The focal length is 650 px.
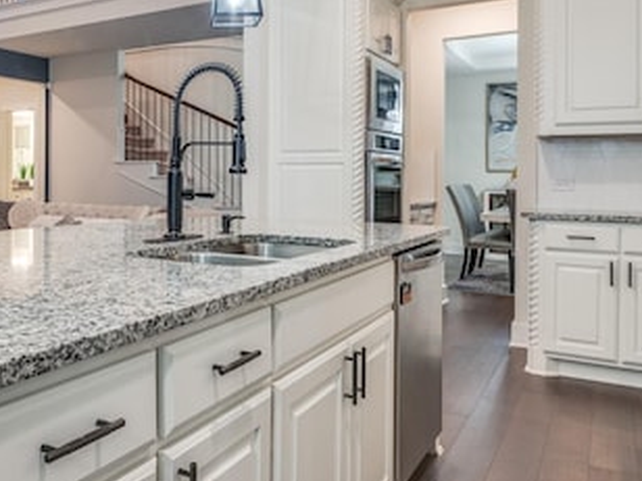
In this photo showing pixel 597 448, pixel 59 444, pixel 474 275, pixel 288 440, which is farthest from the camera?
pixel 474 275

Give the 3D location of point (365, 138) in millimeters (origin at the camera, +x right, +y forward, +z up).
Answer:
(258, 4157, 646)

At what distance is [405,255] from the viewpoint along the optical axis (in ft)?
7.52

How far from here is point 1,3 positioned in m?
6.46

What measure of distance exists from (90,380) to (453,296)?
575cm

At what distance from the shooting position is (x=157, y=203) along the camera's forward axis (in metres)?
7.48

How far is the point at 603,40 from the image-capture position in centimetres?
394

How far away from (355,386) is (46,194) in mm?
7324

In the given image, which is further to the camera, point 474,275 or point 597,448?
point 474,275

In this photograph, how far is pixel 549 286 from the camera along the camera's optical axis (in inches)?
156

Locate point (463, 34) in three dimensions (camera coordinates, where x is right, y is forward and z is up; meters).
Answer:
(1.25, 6.10, 1.88)

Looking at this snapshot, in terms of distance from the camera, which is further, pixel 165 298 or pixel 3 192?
pixel 3 192

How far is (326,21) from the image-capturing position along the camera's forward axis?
4.11 m

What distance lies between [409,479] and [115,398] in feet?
6.13

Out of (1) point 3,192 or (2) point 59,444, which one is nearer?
(2) point 59,444

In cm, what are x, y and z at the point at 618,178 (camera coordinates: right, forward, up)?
(172, 430, 40)

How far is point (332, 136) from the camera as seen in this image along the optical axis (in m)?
4.17

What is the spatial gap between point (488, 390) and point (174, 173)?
233cm

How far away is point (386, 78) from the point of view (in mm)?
4454

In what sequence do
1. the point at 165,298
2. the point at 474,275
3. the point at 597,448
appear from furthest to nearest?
the point at 474,275, the point at 597,448, the point at 165,298

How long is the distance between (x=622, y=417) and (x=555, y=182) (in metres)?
1.53

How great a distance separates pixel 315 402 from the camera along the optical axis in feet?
5.32

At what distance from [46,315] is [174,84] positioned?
771 cm
